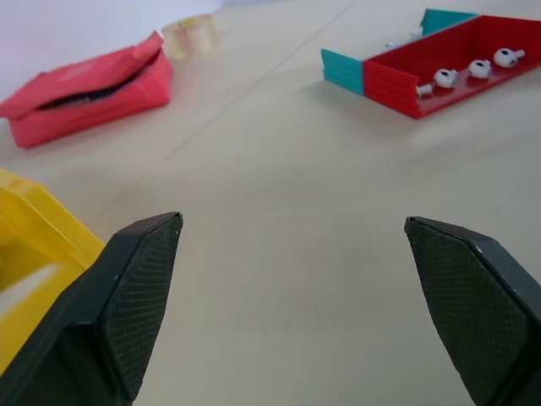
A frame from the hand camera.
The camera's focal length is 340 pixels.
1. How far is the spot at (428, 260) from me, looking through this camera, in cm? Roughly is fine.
Approx. 9 cm
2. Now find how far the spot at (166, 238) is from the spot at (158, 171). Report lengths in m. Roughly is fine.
Approx. 0.27 m
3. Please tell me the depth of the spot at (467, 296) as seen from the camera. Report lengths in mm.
Approx. 69 mm
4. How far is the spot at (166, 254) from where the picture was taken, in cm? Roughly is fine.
Approx. 8 cm
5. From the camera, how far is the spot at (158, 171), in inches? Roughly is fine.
Approx. 13 in
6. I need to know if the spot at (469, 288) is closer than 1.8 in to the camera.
No
